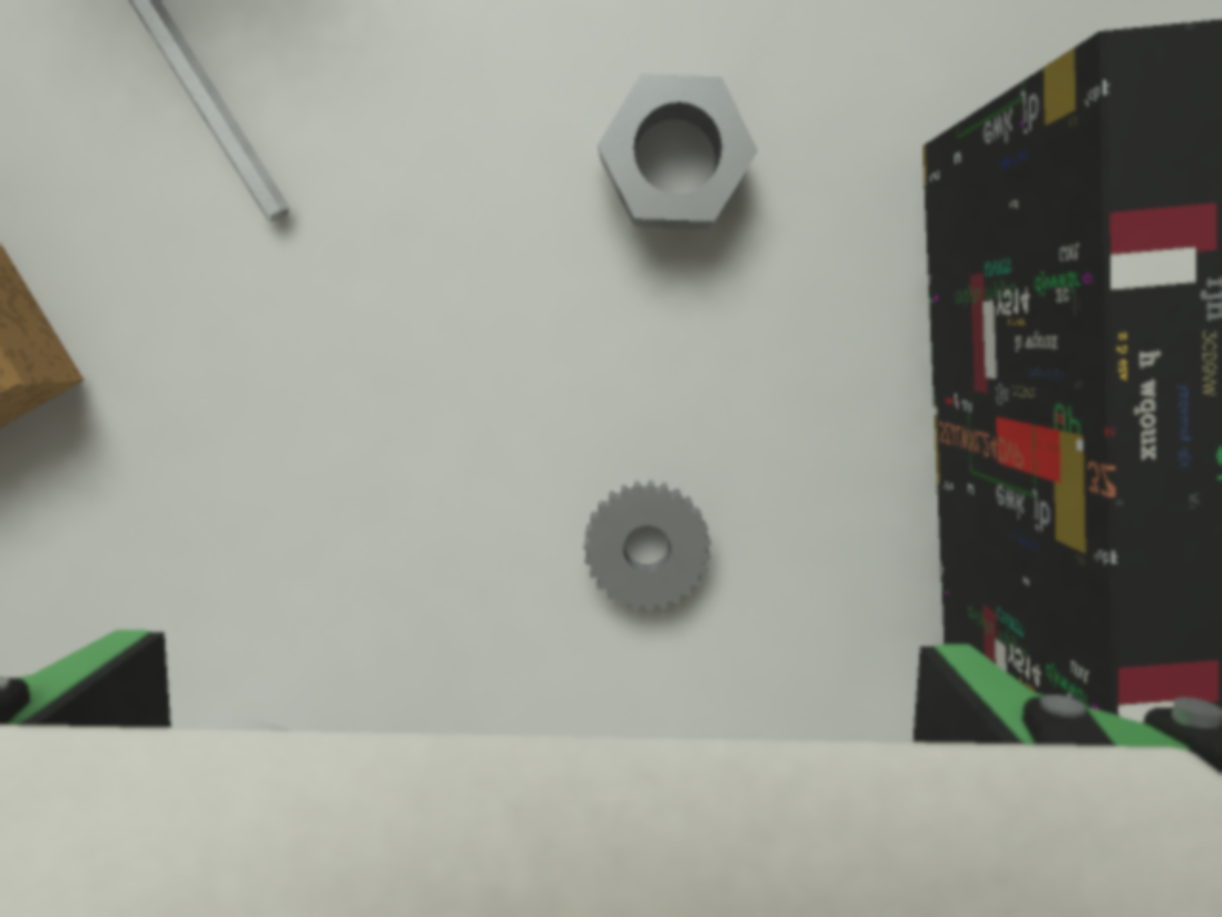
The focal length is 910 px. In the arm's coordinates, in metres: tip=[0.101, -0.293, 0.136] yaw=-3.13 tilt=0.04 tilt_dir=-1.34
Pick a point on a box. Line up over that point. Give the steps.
Box: at (1085, 371)
Going straight down, the gripper lands at: (579, 527)
Gap right in the picture ≈ 0.089 m
Gap up in the picture ≈ 0.045 m
Picture right, in the arm's axes = (cos(yaw), sin(yaw)) = (cos(-3.13), sin(-3.13)) = (-1.000, -0.012)
Picture up, in the arm's axes = (-sin(yaw), cos(yaw)) = (0.012, -1.000)
Move = gap right · picture right + gap up · picture up = 0.089 · (-1.000, -0.012) + 0.045 · (0.012, -1.000) = (-0.088, -0.046) m
Target = tip + move = (0.101, -0.293) + (-0.088, -0.046) = (0.013, -0.339) m
Length of the move = √((-0.088)² + (-0.046)²) = 0.099 m
Lined up before the move (within 0.02 m)? 0.099 ≥ 0.02, so no
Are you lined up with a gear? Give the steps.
Gear: at (653, 575)
Going straight down, the gripper lands at: (579, 527)
Gap right in the picture ≈ 0.019 m
Gap up in the picture ≈ -0.010 m
Picture right, in the arm's axes = (cos(yaw), sin(yaw)) = (cos(-3.13), sin(-3.13)) = (-1.000, -0.012)
Picture up, in the arm's axes = (-sin(yaw), cos(yaw)) = (0.012, -1.000)
Move = gap right · picture right + gap up · picture up = 0.019 · (-1.000, -0.012) + (-0.010) · (0.012, -1.000) = (-0.019, 0.010) m
Target = tip + move = (0.101, -0.293) + (-0.019, 0.010) = (0.082, -0.283) m
Length of the move = √((-0.019)² + 0.010²) = 0.021 m
Lined up (within 0.02 m)? 0.021 ≥ 0.02, so no
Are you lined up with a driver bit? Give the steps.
Driver bit: at (210, 107)
Going straight down, the gripper lands at: (579, 527)
Gap right in the picture ≈ -0.090 m
Gap up in the picture ≈ 0.104 m
Picture right, in the arm's axes = (cos(yaw), sin(yaw)) = (cos(-3.13), sin(-3.13)) = (-1.000, -0.012)
Picture up, in the arm's axes = (-sin(yaw), cos(yaw)) = (0.012, -1.000)
Move = gap right · picture right + gap up · picture up = -0.090 · (-1.000, -0.012) + 0.104 · (0.012, -1.000) = (0.091, -0.103) m
Target = tip + move = (0.101, -0.293) + (0.091, -0.103) = (0.192, -0.396) m
Length of the move = √(0.091² + (-0.103)²) = 0.137 m
Lined up (within 0.02 m)? 0.137 ≥ 0.02, so no
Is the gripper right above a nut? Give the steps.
Nut: at (695, 109)
Going straight down, the gripper lands at: (579, 527)
Gap right in the picture ≈ 0.027 m
Gap up in the picture ≈ 0.103 m
Picture right, in the arm's axes = (cos(yaw), sin(yaw)) = (cos(-3.13), sin(-3.13)) = (-1.000, -0.012)
Picture up, in the arm's axes = (-sin(yaw), cos(yaw)) = (0.012, -1.000)
Move = gap right · picture right + gap up · picture up = 0.027 · (-1.000, -0.012) + 0.103 · (0.012, -1.000) = (-0.026, -0.103) m
Target = tip + move = (0.101, -0.293) + (-0.026, -0.103) = (0.075, -0.396) m
Length of the move = √((-0.026)² + (-0.103)²) = 0.106 m
Lined up (within 0.02 m)? 0.106 ≥ 0.02, so no
